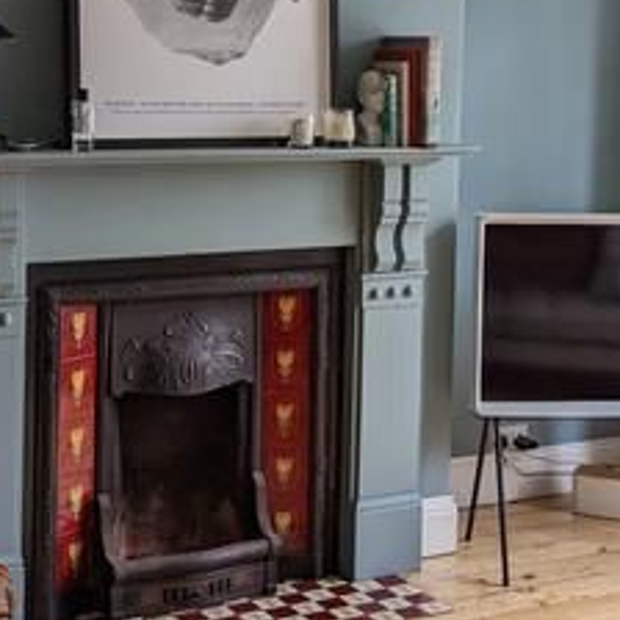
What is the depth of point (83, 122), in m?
3.53
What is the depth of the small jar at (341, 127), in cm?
388.1
